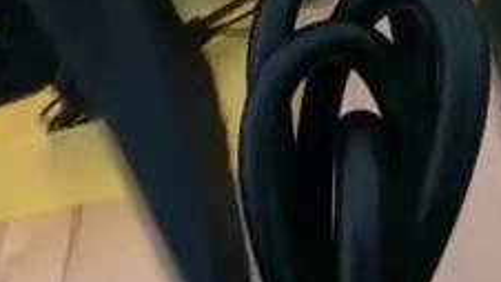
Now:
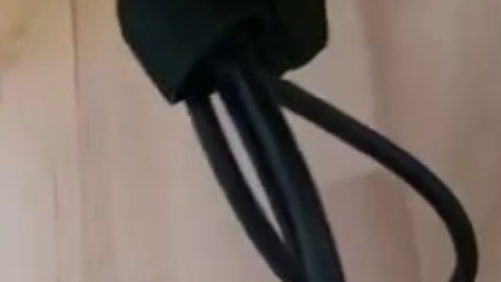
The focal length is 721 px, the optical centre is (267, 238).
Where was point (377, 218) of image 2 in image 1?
out of view
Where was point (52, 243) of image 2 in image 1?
out of view
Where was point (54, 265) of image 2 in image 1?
out of view
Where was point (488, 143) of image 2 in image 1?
out of view
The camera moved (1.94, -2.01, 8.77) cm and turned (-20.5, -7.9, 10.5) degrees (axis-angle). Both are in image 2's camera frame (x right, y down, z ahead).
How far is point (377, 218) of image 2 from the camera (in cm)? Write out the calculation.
Same point in image 1: out of view, so can't triangulate
Depth ≈ 24.8 cm
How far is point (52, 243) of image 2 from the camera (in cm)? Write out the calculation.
Same point in image 1: out of view, so can't triangulate
Depth ≈ 31.3 cm
